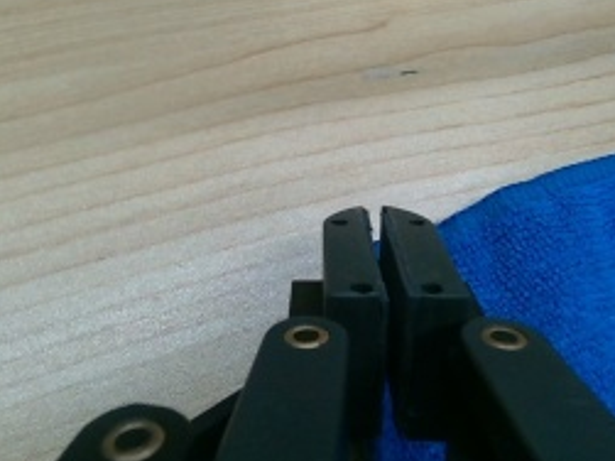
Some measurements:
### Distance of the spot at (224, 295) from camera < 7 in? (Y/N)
Y

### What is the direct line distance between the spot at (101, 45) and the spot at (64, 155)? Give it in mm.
Close to 39 mm.

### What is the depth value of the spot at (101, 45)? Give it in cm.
I'd estimate 15.2 cm.

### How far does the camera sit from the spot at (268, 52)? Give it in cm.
Maybe 15.9 cm.

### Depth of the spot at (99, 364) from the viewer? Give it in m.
Close to 0.111 m.

